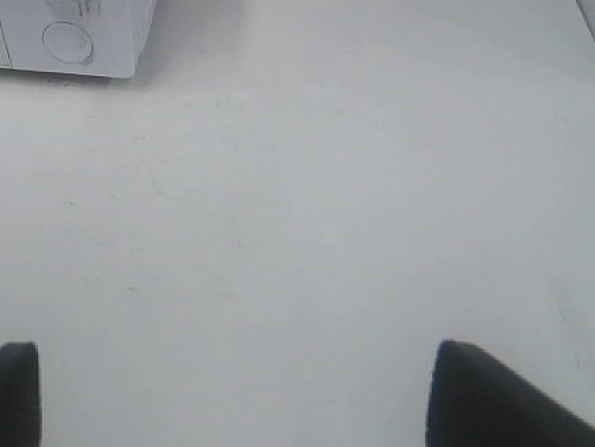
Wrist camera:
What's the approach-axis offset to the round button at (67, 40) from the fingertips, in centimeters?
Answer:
40.6 cm.
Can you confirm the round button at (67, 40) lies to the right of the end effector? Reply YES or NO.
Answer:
NO.
